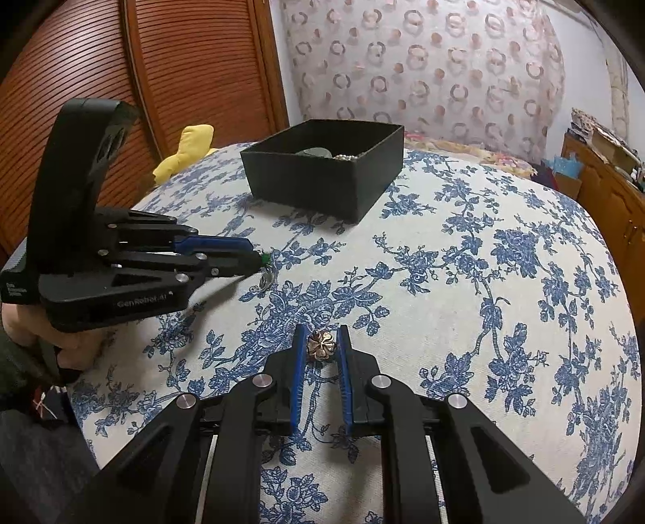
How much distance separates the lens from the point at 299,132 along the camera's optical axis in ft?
0.90

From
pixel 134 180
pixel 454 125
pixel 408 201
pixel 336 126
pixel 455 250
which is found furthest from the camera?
pixel 454 125

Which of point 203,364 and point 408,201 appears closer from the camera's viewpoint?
point 203,364

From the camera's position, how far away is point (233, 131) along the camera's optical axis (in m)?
1.00

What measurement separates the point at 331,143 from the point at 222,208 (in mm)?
159

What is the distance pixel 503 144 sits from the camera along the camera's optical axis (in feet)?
4.51

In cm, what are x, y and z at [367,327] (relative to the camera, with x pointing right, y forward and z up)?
(2.6, 13.8, -3.1)

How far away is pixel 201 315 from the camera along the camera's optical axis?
0.517 ft

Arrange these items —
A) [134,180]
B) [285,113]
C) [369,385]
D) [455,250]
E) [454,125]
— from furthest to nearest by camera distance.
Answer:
[285,113]
[454,125]
[134,180]
[455,250]
[369,385]

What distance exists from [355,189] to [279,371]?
144 millimetres

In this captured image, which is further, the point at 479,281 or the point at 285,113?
the point at 285,113

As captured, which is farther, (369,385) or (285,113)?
(285,113)

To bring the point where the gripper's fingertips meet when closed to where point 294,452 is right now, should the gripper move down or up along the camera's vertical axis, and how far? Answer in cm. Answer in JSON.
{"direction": "down", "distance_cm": 4.9}

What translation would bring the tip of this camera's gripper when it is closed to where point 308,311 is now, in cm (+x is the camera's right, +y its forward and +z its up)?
(-0.9, 2.1, 1.2)

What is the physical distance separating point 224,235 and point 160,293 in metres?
0.13

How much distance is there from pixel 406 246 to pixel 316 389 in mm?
121

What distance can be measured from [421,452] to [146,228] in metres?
0.19

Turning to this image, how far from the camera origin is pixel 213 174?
0.35 meters

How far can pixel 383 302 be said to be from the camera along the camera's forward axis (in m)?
0.15

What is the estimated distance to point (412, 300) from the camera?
0.15 meters

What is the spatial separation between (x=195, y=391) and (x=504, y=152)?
226.1cm

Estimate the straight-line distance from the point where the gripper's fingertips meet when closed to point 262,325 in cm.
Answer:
4.1

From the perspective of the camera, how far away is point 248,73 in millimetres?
919

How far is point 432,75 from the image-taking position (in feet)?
4.26

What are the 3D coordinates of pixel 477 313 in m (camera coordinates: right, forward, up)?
(0.097, 0.131, -0.026)

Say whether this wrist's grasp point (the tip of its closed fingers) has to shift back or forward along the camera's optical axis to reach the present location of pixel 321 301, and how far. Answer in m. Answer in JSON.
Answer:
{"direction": "forward", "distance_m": 0.026}

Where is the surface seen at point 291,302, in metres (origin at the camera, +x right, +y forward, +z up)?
(-0.019, 0.157, -0.020)
